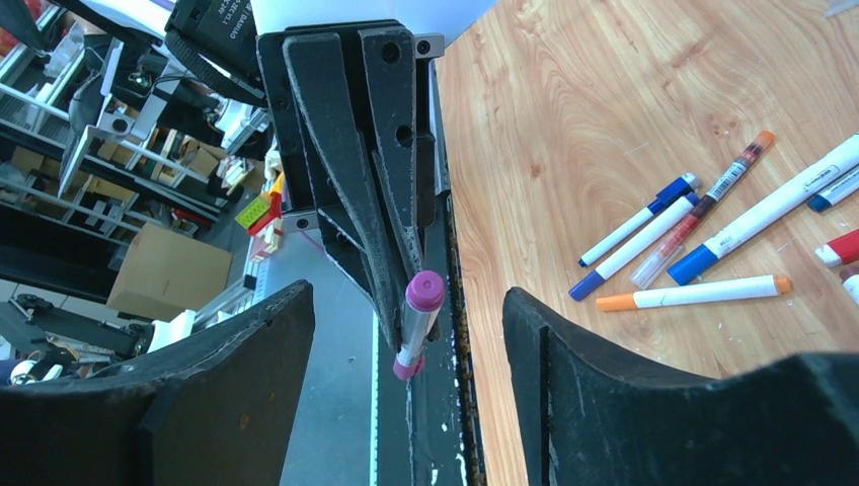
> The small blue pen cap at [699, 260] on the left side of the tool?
no
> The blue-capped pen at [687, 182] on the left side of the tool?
no
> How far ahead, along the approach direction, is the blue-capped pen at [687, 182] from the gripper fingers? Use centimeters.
16.4 centimeters
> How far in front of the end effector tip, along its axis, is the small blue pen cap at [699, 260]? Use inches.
4.0 inches
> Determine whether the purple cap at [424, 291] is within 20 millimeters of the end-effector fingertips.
no
